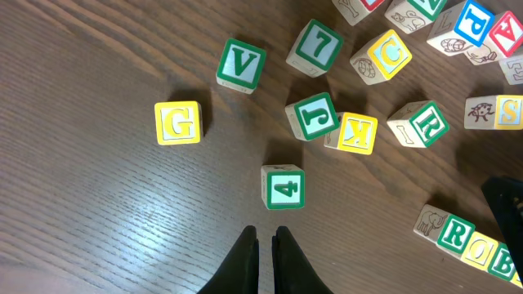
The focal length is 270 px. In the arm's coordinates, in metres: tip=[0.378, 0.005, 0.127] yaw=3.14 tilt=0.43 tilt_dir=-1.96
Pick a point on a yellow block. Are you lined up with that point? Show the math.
Yellow block: pixel (482, 246)
Going straight down, the gripper lands at: (234, 176)
Offset right in the image ≈ 0.221 m
Offset up in the image ≈ -0.063 m
Image right, in the arm's axes = (cos(yaw), sin(yaw)) = (cos(3.14), sin(3.14)) = (-1.000, 0.002)
Image up, in the arm's axes = (-sin(yaw), cos(yaw)) = (-0.002, -1.000)
Move = offset right × image right + offset up × image up = 0.221 × (-1.000, 0.002) + (-0.063) × (-0.002, -1.000) = (-0.221, 0.063) m
New position = tip + move = (0.378, 0.005) + (-0.221, 0.063) = (0.157, 0.068) m
Distance to move = √((-0.221)² + 0.063²) = 0.230 m
Lined up (within 0.02 m)? 0.230 ≥ 0.02, so no
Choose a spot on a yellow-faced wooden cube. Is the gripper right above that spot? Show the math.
Yellow-faced wooden cube: pixel (176, 114)
Going straight down, the gripper lands at: (234, 176)
Offset right in the image ≈ -0.044 m
Offset up in the image ≈ 0.051 m
Image right, in the arm's axes = (cos(yaw), sin(yaw)) = (cos(3.14), sin(3.14)) = (-1.000, 0.002)
Image up, in the arm's axes = (-sin(yaw), cos(yaw)) = (-0.002, -1.000)
Move = offset right × image right + offset up × image up = -0.044 × (-1.000, 0.002) + 0.051 × (-0.002, -1.000) = (0.044, -0.051) m
New position = tip + move = (0.378, 0.005) + (0.044, -0.051) = (0.422, -0.046) m
Distance to move = √(0.044² + (-0.051)²) = 0.067 m
Lined up (within 0.02 m)? 0.067 ≥ 0.02, so no
